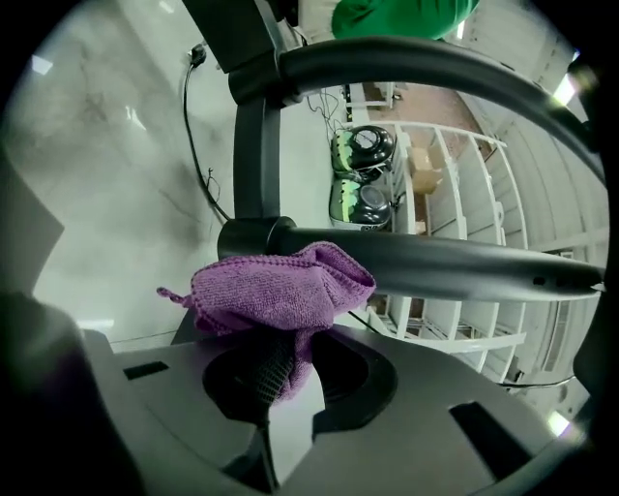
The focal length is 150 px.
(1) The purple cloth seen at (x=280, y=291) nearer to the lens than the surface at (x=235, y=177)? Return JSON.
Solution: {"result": true}
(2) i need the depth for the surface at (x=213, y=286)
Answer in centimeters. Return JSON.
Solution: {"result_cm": 6.7}
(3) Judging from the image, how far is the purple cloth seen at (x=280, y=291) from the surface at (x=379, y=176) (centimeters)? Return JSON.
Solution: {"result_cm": 119.9}
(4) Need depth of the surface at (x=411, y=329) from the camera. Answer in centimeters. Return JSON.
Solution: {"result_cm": 127.8}
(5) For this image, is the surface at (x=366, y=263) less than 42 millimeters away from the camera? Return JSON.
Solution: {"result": false}
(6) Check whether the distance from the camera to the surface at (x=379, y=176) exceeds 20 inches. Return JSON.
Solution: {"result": true}
